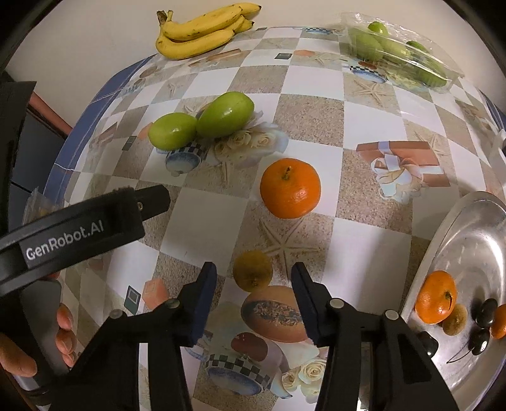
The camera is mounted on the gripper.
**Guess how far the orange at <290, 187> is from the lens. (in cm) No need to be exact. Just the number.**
11

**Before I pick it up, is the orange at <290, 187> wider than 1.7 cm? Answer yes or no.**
Yes.

